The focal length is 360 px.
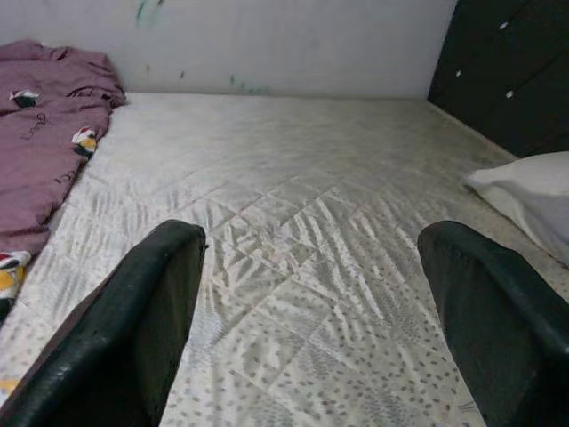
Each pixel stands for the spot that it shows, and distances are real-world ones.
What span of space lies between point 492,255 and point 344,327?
50.1cm

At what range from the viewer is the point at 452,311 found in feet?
0.29

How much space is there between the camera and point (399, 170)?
0.99 m

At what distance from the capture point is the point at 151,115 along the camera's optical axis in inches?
45.33

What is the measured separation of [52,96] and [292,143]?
0.72 metres

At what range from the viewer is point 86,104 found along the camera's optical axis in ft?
3.49

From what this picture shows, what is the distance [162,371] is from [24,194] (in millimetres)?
815

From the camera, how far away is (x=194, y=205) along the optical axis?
0.77m

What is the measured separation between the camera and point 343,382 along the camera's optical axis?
475 mm

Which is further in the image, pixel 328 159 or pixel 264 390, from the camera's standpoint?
pixel 328 159

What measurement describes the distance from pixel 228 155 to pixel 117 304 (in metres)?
0.93

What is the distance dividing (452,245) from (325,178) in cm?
83.6

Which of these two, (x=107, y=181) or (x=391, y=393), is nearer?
(x=391, y=393)

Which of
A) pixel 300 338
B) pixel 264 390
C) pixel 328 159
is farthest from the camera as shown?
pixel 328 159

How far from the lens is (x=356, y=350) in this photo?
20.35 inches

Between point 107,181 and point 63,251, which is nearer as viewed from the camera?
point 63,251

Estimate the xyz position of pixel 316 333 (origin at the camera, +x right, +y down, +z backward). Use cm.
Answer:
(4.7, 18.2, -53.5)

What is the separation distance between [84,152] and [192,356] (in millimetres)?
652

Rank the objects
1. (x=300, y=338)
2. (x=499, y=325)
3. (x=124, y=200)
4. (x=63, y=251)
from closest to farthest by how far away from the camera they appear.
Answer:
(x=499, y=325) → (x=300, y=338) → (x=63, y=251) → (x=124, y=200)

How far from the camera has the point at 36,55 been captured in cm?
114.8

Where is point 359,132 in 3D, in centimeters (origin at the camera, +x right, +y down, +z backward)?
(24.7, -25.9, -119.8)

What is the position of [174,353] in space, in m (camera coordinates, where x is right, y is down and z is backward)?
(-0.025, 0.032, -0.081)

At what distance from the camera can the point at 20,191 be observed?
0.73m
